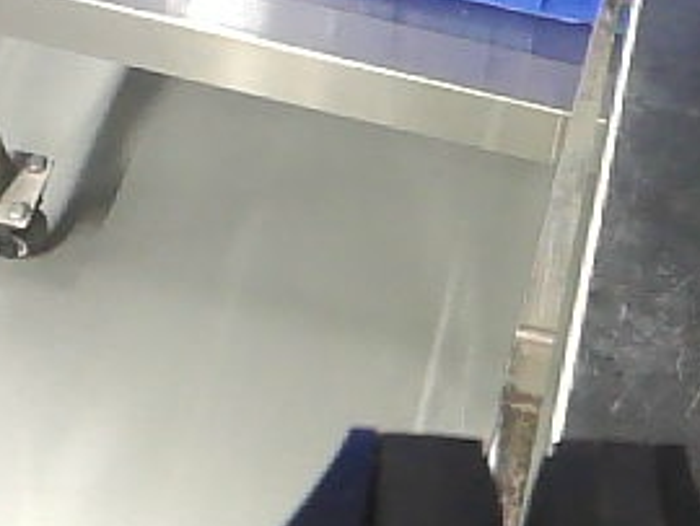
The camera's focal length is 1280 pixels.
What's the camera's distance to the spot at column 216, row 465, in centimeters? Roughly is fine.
109 centimeters
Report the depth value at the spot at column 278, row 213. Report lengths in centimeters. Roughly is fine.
121 centimeters
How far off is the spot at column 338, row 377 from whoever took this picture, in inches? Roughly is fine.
45 inches
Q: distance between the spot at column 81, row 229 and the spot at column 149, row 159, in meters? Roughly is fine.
0.09 meters
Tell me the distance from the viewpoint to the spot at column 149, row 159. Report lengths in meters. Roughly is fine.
1.24 meters
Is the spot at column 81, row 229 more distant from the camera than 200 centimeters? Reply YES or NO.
NO
